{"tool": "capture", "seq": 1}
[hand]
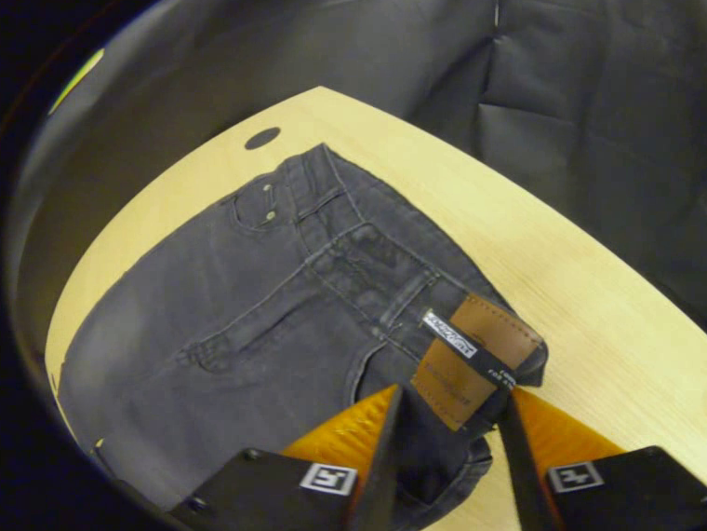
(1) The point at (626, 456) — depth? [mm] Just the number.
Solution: 38
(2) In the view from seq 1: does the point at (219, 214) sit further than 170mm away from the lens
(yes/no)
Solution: Yes
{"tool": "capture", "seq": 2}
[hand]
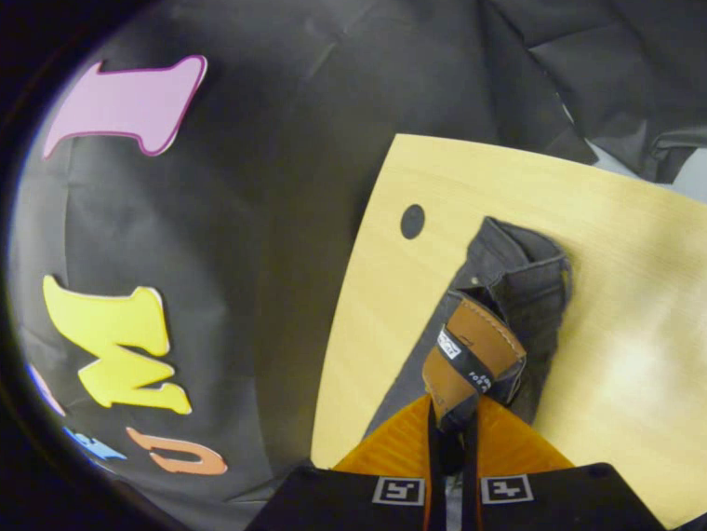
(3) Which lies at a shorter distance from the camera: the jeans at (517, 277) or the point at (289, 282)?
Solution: jeans at (517, 277)
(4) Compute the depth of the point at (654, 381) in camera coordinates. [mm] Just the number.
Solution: 131
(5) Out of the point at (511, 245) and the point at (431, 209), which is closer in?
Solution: point at (511, 245)
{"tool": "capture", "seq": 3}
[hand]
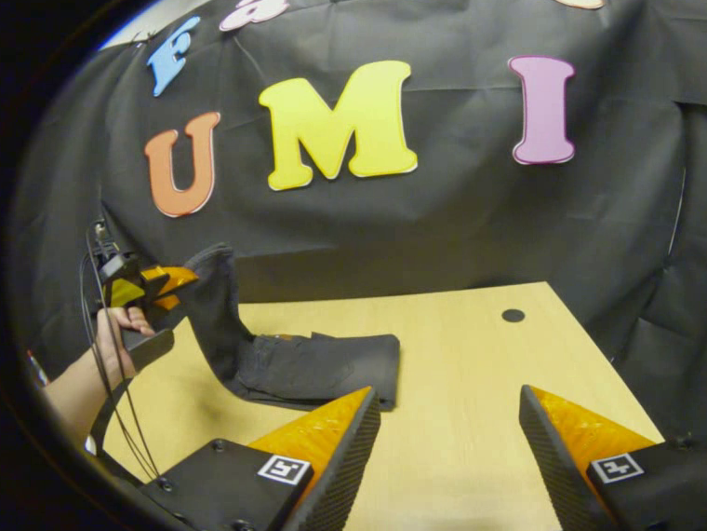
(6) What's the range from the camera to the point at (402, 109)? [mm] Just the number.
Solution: 556
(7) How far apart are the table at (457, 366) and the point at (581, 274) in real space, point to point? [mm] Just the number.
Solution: 477
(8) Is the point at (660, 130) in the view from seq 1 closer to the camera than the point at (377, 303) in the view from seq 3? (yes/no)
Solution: Yes
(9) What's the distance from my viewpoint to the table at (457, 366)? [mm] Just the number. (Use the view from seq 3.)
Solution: 500
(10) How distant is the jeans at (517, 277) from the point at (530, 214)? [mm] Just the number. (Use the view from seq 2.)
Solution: 86
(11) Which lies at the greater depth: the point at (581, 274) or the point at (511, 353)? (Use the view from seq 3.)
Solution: point at (581, 274)
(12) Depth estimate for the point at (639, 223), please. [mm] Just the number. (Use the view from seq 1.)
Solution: 517
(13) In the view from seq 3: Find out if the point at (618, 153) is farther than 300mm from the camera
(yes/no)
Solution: Yes
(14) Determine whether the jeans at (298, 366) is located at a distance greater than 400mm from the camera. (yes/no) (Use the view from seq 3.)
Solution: Yes
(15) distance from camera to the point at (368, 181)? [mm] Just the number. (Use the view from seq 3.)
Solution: 661
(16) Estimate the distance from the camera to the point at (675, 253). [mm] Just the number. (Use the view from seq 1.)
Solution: 460
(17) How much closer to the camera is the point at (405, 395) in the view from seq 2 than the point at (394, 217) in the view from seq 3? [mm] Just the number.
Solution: 283
